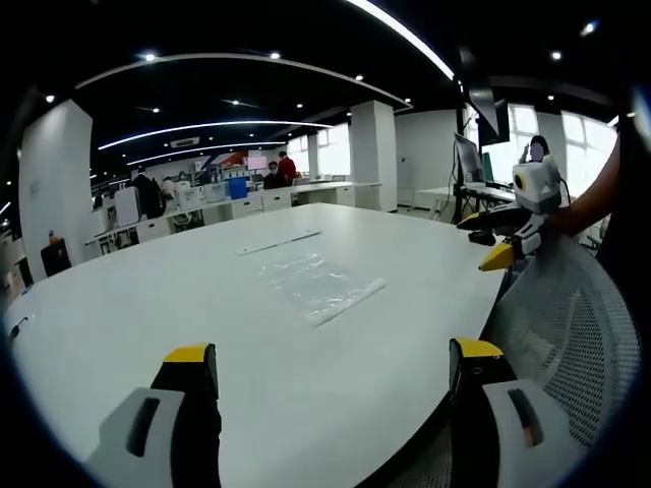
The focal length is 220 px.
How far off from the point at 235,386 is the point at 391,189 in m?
4.791

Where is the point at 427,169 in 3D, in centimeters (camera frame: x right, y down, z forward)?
(225.9, -176.0, 446.4)

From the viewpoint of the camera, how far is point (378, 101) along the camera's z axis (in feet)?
13.156

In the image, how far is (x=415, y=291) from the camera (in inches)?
14.62

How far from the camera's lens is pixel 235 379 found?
0.201m

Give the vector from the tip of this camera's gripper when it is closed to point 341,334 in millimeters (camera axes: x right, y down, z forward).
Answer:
(17, 75, 157)

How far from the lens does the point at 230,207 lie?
2438mm

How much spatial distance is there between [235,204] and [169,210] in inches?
34.86

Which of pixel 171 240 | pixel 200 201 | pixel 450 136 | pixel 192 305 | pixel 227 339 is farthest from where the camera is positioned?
pixel 450 136

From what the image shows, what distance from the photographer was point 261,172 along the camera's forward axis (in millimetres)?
5321

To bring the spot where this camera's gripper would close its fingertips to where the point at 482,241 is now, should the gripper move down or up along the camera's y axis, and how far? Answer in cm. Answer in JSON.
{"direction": "up", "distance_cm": 6.0}

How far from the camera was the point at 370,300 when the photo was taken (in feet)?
1.171

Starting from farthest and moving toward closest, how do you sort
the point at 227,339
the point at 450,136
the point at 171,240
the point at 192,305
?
the point at 450,136 → the point at 171,240 → the point at 192,305 → the point at 227,339

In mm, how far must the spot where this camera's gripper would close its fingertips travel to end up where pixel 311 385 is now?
131

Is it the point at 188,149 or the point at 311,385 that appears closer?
the point at 311,385

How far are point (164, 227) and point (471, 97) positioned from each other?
2725 mm

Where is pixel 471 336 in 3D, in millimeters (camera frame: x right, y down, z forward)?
(197, 129, 236)

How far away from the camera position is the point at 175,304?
1.135ft

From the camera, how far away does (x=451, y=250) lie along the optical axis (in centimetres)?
53.9

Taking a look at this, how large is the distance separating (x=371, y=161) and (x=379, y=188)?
62.7cm

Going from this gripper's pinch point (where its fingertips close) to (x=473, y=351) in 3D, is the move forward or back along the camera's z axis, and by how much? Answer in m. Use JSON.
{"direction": "back", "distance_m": 0.047}

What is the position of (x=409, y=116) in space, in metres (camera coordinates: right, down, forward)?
(1.937, -3.171, 4.395)

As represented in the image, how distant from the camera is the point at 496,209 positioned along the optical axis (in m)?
0.287

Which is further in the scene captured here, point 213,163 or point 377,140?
point 213,163

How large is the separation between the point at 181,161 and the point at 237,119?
232.1 cm

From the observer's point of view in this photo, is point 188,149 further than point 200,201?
Yes

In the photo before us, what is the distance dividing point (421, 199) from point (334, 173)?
8.254 feet
